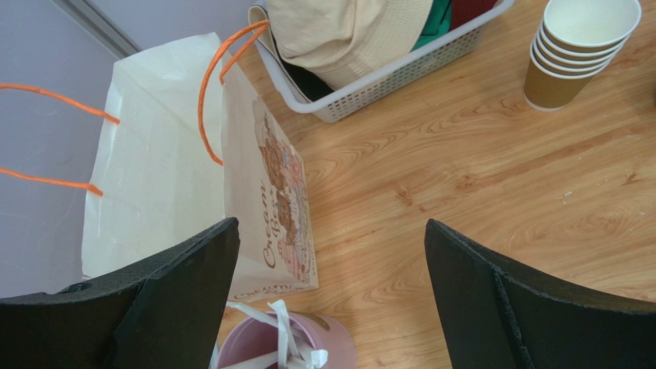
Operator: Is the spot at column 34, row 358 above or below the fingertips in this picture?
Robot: The spot at column 34, row 358 appears below the fingertips in the picture.
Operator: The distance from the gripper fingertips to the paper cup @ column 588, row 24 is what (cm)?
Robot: 39.7 centimeters away.
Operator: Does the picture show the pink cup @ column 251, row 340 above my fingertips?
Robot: No.
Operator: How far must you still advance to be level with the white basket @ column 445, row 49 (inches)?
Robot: 15.1 inches along the approach axis.
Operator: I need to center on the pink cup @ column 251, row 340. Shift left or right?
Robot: Left for the pink cup @ column 251, row 340.
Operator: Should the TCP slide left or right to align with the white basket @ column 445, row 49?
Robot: The white basket @ column 445, row 49? right.
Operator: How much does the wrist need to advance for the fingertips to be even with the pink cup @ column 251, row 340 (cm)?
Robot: Around 2.0 centimeters forward.
